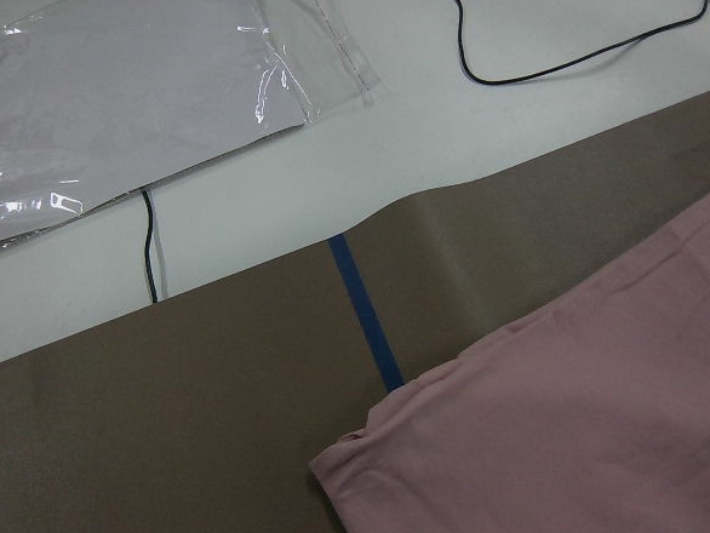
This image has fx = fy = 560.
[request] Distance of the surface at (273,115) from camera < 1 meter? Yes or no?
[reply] Yes.
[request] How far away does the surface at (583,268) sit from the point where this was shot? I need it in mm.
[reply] 306 millimeters.
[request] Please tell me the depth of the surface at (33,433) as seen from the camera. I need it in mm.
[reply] 310 millimeters.
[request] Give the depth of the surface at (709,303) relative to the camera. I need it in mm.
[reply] 286 millimeters.
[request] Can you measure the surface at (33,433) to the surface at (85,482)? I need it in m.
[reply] 0.046 meters.
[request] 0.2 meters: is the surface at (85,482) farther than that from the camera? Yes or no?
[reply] Yes.
